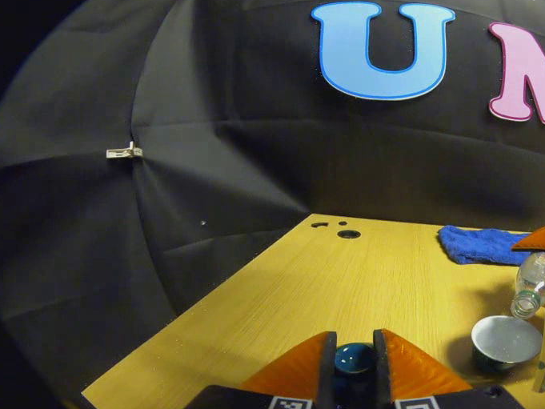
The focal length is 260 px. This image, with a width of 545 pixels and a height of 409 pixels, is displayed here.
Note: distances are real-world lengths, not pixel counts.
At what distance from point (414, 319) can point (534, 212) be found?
542 millimetres

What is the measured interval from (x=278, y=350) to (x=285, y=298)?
0.110 m

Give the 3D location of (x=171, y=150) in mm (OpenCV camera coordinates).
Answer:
(-264, -151, 602)

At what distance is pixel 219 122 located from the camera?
0.654 metres

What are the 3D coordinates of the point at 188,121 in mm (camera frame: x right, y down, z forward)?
(-233, -240, 612)

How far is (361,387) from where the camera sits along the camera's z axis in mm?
79

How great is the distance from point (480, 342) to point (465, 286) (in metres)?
0.186

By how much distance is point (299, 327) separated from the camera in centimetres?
26.3

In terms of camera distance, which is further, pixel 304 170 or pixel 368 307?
pixel 304 170

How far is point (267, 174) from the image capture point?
69.9 cm

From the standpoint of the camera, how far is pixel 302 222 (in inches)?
27.41

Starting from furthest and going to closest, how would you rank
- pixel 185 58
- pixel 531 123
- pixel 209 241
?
pixel 209 241 → pixel 185 58 → pixel 531 123

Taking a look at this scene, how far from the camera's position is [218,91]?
2.021 feet

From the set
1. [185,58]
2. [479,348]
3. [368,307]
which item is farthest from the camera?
[185,58]

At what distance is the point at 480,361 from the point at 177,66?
834mm

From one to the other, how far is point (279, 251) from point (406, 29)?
2.069 feet

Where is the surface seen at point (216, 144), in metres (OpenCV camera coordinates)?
(-0.159, -0.181, 0.667)

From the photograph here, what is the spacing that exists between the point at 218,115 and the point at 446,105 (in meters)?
0.570

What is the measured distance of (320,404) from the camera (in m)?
0.063

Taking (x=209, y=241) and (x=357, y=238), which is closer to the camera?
(x=357, y=238)

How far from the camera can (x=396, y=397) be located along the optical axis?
58 mm

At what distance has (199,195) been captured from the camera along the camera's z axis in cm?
67.0

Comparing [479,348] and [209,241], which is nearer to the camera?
[479,348]
